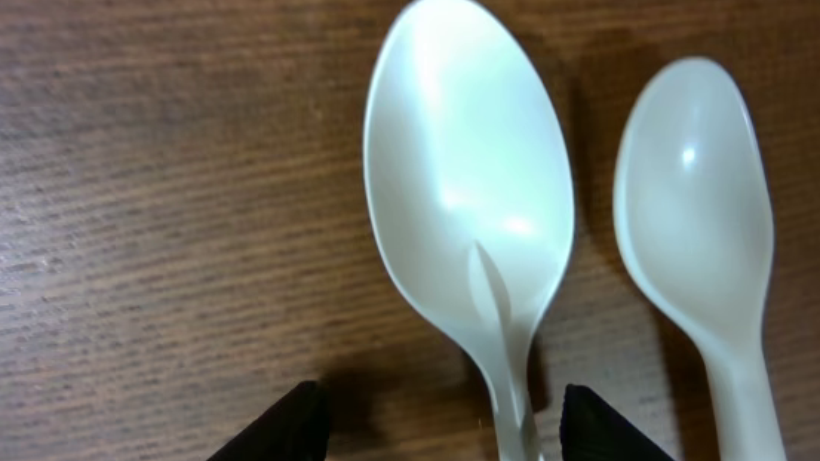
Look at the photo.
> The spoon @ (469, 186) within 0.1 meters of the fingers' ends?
Yep
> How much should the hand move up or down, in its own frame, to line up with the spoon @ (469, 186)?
0.041 meters up
